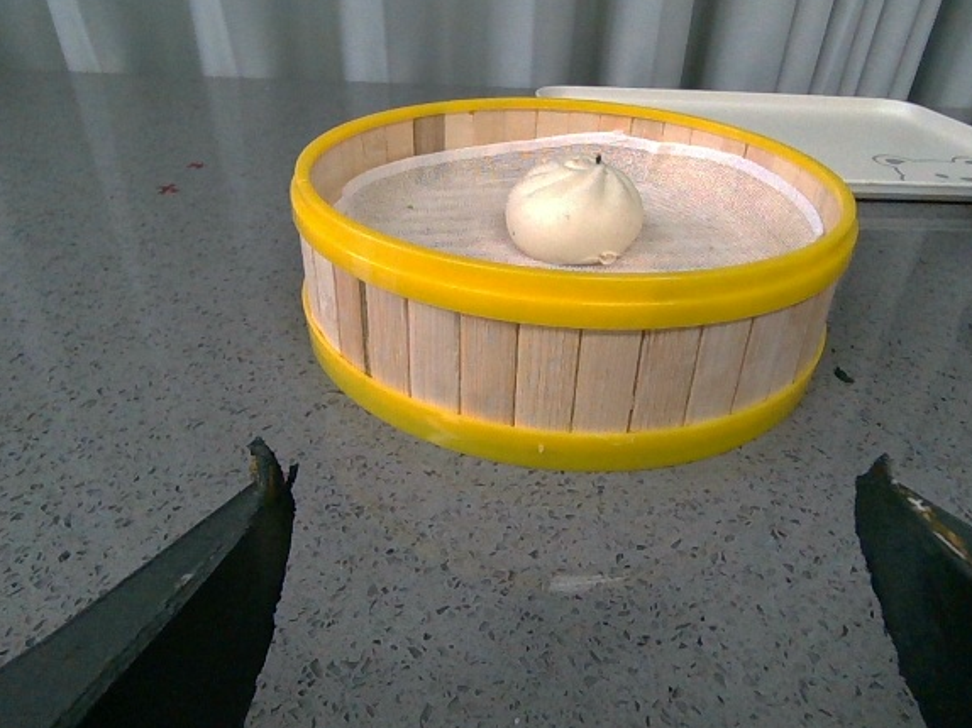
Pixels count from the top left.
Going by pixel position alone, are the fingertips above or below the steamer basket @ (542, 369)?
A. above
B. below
B
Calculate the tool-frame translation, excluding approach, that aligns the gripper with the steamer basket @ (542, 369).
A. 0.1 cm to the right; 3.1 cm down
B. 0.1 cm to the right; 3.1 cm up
A
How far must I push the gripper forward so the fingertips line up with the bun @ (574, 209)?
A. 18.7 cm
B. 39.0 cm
A
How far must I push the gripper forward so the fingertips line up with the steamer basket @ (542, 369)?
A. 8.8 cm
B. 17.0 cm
A
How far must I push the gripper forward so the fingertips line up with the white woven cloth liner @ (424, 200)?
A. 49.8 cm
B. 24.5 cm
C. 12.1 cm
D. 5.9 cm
B
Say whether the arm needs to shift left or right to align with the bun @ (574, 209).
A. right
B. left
A
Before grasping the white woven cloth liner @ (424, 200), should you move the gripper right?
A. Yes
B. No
B
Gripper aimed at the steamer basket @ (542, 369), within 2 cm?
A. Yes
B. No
B
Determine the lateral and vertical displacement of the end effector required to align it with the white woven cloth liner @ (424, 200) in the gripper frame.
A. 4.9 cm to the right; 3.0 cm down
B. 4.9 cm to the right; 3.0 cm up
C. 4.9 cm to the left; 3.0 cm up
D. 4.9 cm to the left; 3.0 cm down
D
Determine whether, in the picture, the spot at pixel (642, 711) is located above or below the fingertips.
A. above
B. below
B
